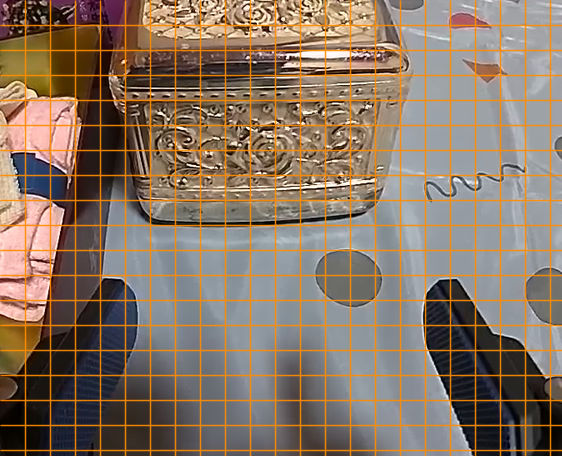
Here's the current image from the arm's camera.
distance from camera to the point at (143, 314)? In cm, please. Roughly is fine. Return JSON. {"answer_cm": 22}
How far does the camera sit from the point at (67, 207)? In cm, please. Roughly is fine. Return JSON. {"answer_cm": 19}
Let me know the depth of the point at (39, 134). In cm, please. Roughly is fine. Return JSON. {"answer_cm": 24}
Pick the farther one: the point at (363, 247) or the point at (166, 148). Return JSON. {"answer": "point at (363, 247)"}
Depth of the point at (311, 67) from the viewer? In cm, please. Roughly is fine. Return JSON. {"answer_cm": 18}
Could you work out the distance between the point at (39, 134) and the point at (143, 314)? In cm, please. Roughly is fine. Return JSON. {"answer_cm": 11}
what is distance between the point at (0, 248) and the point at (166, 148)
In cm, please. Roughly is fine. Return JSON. {"answer_cm": 8}
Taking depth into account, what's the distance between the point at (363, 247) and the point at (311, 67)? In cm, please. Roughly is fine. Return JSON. {"answer_cm": 10}
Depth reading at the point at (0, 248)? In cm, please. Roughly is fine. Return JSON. {"answer_cm": 19}
